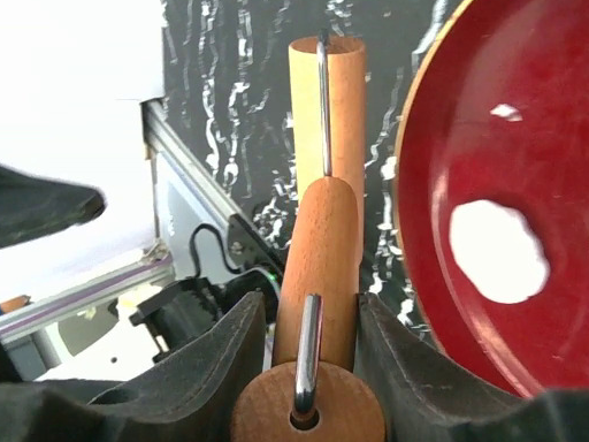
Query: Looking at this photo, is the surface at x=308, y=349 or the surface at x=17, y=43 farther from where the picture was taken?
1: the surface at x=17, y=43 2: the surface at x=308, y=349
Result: 1: the surface at x=17, y=43
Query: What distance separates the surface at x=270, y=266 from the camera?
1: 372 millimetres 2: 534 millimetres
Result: 2: 534 millimetres
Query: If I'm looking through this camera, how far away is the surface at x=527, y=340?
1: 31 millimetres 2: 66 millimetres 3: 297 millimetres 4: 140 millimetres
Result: 3: 297 millimetres
